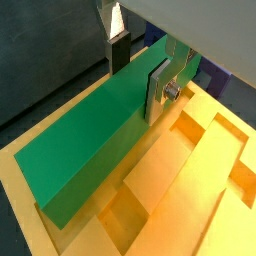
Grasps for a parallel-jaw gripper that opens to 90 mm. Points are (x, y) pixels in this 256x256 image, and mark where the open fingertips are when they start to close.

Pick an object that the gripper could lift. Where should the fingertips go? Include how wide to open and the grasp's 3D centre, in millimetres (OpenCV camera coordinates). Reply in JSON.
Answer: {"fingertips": [[137, 148], [180, 195]], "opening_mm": 56, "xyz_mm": [34, 32, 161]}

